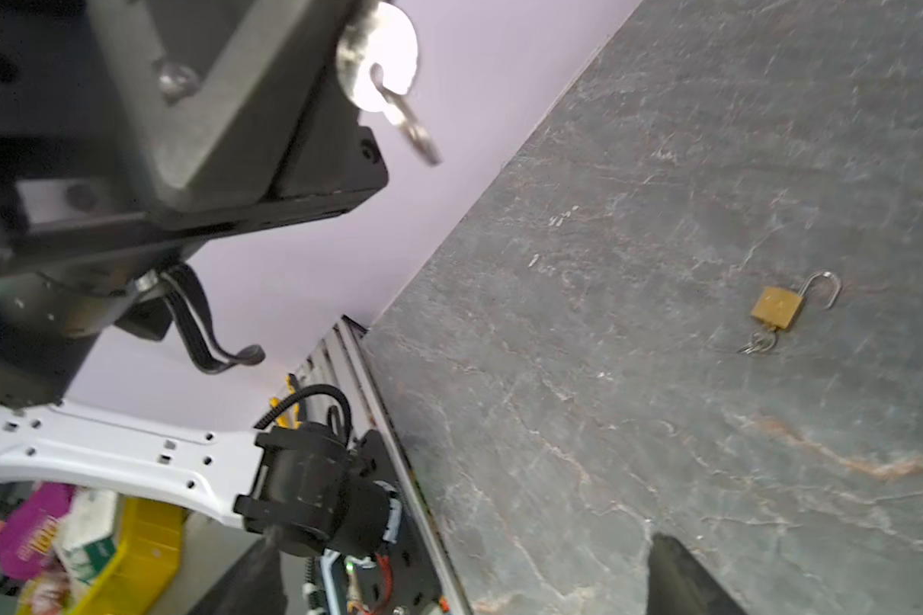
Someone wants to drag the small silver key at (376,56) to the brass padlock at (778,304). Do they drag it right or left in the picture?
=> right
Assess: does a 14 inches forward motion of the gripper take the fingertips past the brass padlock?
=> yes
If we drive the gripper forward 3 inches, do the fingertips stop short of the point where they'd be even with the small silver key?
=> no
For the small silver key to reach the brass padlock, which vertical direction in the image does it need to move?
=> down
